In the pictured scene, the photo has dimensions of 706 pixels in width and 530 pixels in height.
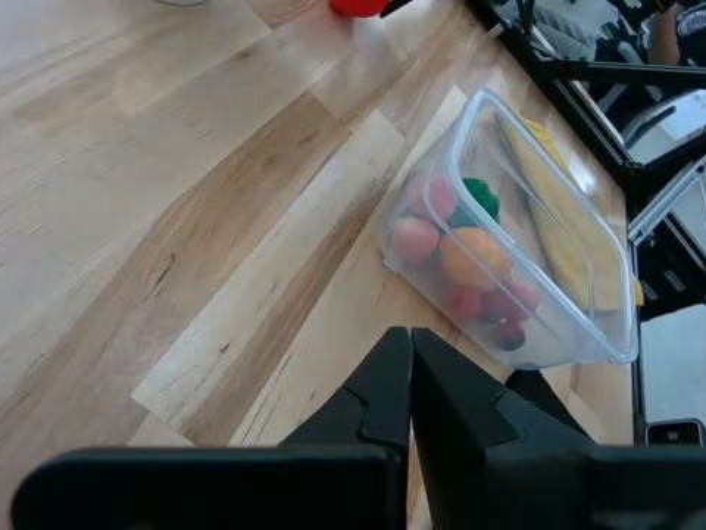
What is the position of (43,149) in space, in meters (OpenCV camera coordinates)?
(-0.132, -0.049, 0.207)

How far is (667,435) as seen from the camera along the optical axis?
0.389m

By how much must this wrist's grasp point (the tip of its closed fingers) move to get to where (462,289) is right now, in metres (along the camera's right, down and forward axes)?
(0.052, -0.005, 0.179)

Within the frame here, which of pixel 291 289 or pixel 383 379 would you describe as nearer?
pixel 383 379

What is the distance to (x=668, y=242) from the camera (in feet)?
2.316

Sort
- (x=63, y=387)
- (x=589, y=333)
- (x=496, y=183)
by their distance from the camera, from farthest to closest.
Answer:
(x=496, y=183)
(x=589, y=333)
(x=63, y=387)

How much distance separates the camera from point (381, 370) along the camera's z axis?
8.0cm

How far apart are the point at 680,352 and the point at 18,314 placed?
3593 millimetres

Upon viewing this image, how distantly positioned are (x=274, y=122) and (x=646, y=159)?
0.623 meters

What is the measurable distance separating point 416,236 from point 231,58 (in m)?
0.160

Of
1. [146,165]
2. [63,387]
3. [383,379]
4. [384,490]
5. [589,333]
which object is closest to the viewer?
[384,490]

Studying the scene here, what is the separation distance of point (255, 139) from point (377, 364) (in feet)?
0.751

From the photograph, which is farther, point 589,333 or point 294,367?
point 589,333

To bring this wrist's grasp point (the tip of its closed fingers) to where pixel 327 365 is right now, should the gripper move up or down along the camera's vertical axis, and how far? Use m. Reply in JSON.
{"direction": "down", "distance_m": 0.032}

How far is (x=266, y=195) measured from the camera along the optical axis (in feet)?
0.890

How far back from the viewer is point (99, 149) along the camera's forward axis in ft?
0.729

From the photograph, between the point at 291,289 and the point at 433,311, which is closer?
the point at 291,289

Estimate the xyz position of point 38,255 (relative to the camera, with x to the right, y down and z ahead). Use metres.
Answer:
(-0.122, -0.004, 0.189)

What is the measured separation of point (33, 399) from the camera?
16.9 centimetres

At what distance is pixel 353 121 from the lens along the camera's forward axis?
35.0 centimetres

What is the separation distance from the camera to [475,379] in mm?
76

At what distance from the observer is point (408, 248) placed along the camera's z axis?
287 millimetres

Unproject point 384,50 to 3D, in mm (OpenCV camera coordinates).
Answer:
(28, -190, 422)

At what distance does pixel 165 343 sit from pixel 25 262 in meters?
0.060

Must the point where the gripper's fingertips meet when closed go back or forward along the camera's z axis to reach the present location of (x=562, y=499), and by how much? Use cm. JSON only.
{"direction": "back", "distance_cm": 6.9}

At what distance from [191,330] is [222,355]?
0.058 feet

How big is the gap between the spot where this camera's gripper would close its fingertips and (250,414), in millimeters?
130
